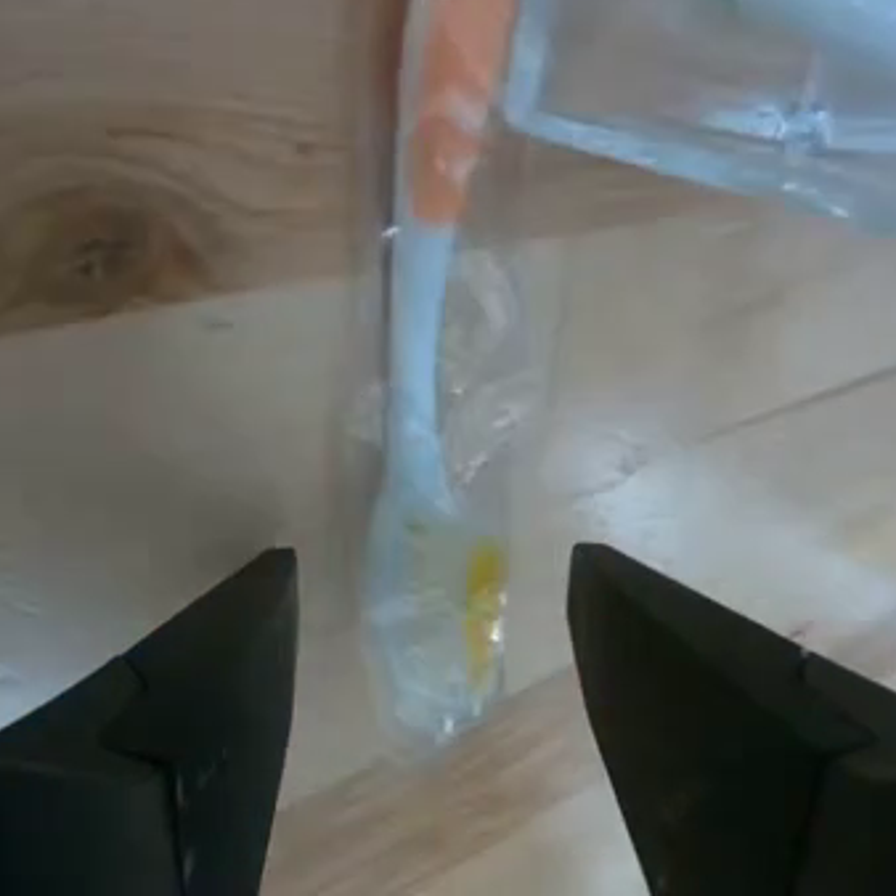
Find: distance between gripper tips and the toothbrush at (x=433, y=560). Give it in millimetres.

about 20 mm

